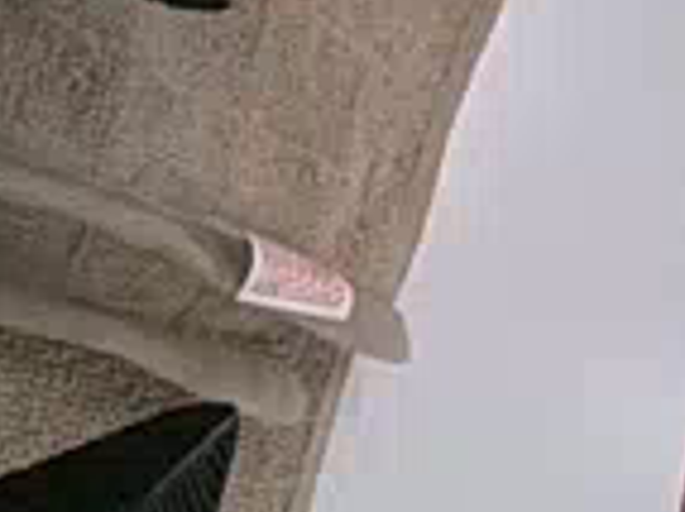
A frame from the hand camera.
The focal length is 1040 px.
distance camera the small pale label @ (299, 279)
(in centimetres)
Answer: 23.0 centimetres
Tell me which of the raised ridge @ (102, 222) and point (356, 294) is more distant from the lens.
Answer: Point (356, 294)
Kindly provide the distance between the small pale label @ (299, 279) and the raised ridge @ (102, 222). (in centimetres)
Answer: 4.4 centimetres
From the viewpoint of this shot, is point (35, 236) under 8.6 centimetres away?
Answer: No
